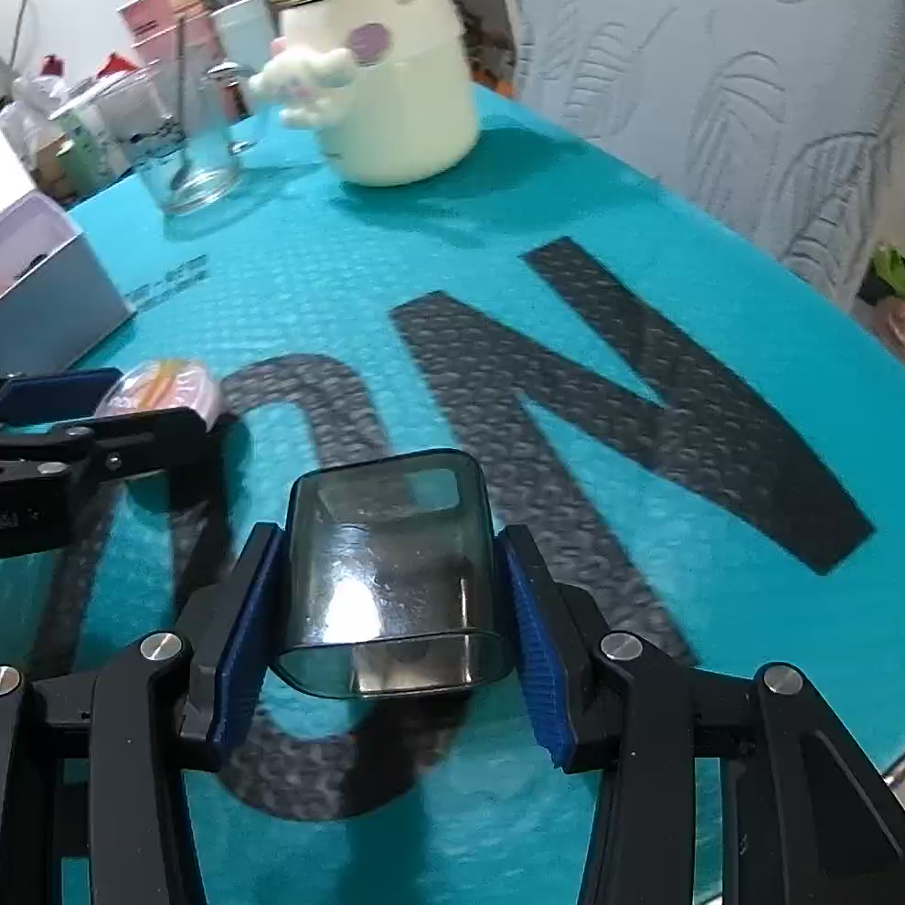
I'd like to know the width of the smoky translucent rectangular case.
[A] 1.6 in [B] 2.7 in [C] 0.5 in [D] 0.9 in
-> A
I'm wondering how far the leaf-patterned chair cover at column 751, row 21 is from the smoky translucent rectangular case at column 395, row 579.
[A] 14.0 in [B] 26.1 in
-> A
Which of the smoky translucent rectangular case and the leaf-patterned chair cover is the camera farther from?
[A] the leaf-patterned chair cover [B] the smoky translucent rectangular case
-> A
